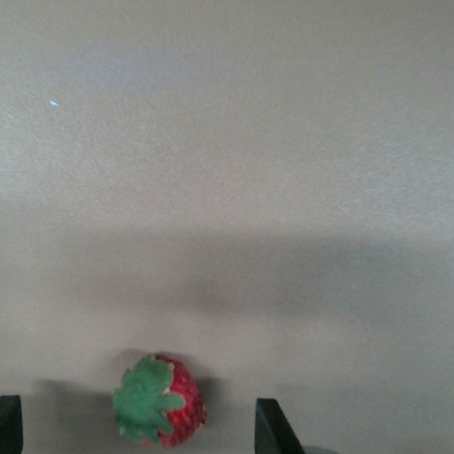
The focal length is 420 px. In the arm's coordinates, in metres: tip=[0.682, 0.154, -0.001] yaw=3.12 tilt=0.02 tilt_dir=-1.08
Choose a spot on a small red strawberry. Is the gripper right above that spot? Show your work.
Small red strawberry: pixel (159, 408)
Where the gripper would land: (143, 408)
Error right in the picture ≈ 0.007 m
Error up in the picture ≈ 0.006 m
Picture right, in the arm's axes = (cos(yaw), sin(yaw)) = (cos(3.12), sin(3.12)) = (-1.000, 0.022)
Picture up, in the arm's axes = (-sin(yaw), cos(yaw)) = (-0.022, -1.000)
Move = error right × picture right + error up × picture up = 0.007 × (-1.000, 0.022) + 0.006 × (-0.022, -1.000) = (-0.007, -0.006) m
New position = tip + move = (0.682, 0.154) + (-0.007, -0.006) = (0.675, 0.148) m
Distance to move = √((-0.007)² + (-0.006)²) = 0.009 m
Lined up (within 0.02 m)? 0.009 < 0.02, so yes
